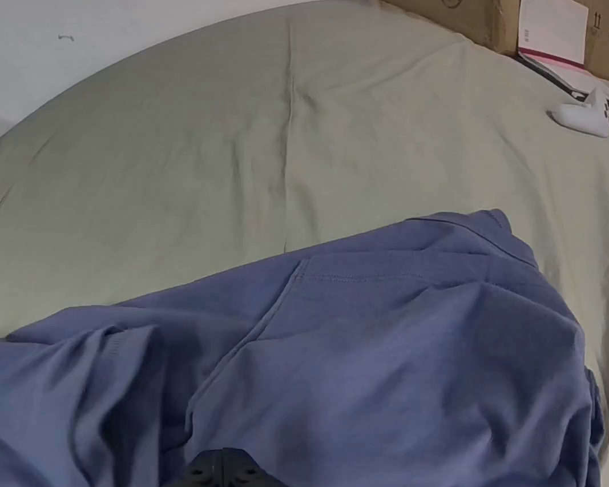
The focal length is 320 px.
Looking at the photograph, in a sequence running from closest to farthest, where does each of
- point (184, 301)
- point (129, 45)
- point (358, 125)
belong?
point (184, 301)
point (358, 125)
point (129, 45)

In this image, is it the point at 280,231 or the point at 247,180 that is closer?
the point at 280,231

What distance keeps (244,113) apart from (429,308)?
0.30 metres

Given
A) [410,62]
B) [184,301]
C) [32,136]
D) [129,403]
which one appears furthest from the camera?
[32,136]

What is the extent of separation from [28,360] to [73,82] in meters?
1.07

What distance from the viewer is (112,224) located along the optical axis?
27.4cm

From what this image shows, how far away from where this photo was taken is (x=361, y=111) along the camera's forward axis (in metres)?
0.34

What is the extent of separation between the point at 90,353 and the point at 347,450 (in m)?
0.15

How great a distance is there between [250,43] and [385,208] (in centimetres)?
52.9

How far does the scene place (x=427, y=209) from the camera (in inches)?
9.36

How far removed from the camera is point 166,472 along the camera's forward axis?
127mm

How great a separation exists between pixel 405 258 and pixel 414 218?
3.8 centimetres

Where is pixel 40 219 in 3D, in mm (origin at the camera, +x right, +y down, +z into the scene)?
(-322, -49, 314)

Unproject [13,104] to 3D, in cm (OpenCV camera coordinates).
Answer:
(-93.3, -56.9, 76.0)

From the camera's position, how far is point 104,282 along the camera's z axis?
0.23m

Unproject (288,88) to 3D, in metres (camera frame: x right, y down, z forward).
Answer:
(-0.010, -0.199, 0.395)

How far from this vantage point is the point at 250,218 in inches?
9.79

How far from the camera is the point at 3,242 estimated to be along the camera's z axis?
305 millimetres

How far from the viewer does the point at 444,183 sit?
0.838ft

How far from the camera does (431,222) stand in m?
0.21

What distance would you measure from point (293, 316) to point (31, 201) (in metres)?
0.43

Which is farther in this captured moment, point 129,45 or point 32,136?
point 129,45

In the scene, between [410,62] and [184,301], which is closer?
[184,301]
